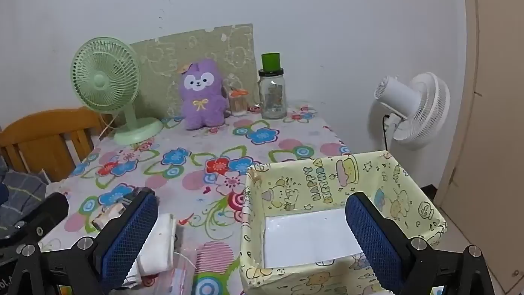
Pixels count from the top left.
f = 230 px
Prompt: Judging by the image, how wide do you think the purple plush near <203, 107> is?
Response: 4.8 inches

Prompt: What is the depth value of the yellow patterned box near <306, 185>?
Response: 11.4 inches

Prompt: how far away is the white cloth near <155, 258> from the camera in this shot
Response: 9.0 inches

